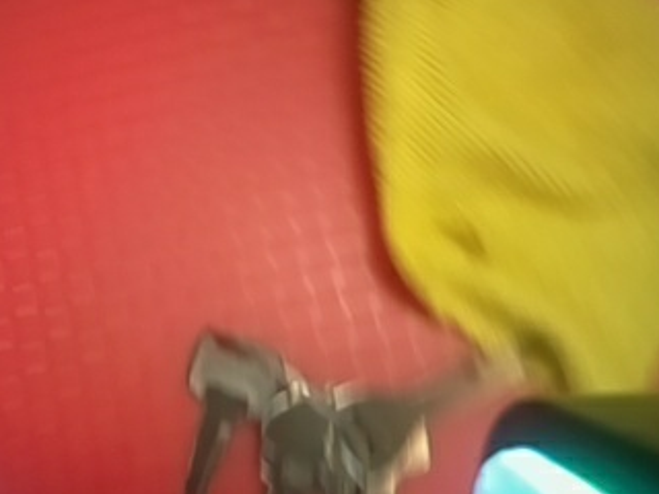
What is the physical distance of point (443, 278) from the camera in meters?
0.183

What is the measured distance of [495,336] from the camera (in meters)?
0.187

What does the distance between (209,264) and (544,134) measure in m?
0.096

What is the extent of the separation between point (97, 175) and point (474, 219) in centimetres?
10.5

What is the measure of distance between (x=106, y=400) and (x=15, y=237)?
53 mm

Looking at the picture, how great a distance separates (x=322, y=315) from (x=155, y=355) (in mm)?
47

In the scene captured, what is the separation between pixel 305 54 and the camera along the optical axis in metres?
0.200

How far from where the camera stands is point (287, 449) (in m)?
0.177

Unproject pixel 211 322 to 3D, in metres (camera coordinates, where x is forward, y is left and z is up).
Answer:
(0.183, 0.032, -0.020)

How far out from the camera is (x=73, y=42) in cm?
19.4

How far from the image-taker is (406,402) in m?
0.183

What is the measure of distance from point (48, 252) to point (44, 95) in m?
0.047

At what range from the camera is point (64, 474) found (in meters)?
0.172

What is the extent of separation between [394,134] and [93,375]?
10.3 centimetres

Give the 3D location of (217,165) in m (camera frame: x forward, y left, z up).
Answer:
(0.192, 0.031, 0.023)

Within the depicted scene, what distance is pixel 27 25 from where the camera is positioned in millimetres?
193

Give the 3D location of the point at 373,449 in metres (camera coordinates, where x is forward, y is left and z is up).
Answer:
(0.180, -0.012, -0.053)

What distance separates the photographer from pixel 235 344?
181mm
